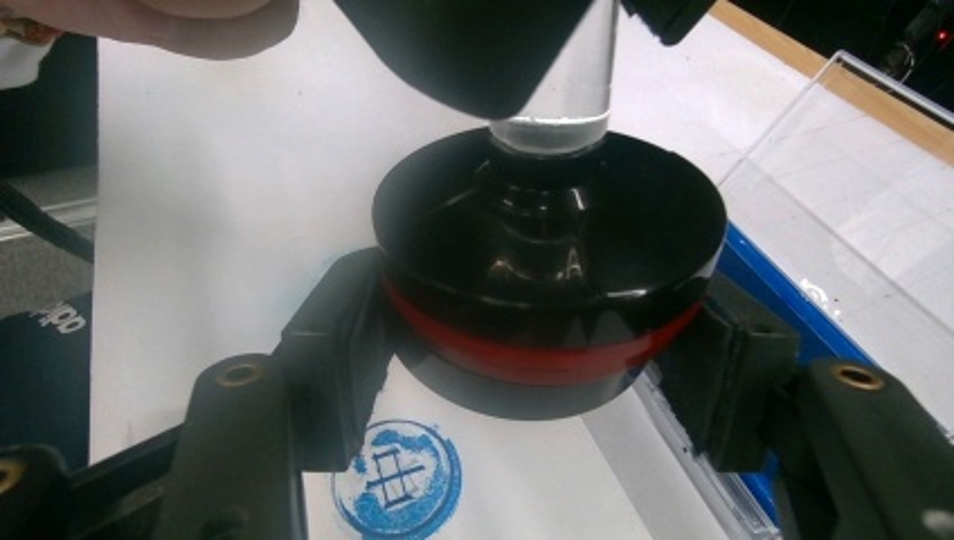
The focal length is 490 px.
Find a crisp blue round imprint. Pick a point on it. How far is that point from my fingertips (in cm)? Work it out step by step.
Where the fingertips would meet: pixel (514, 298), depth ≈ 11.2 cm
Crisp blue round imprint: pixel (394, 491), depth ≈ 16.3 cm
Ahead = object depth - fingertip depth = 16.3 - 11.2 = 5.1 cm
Right of the fingertips ≈ -3.6 cm
Down from the fingertips ≈ 6.8 cm
Total distance = √(ahead² + right² + down²) = √(5.1² + (-3.6)² + 6.8²) = 9.2 cm
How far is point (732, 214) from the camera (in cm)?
27.3
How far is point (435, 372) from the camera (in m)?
0.09
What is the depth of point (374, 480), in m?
0.17
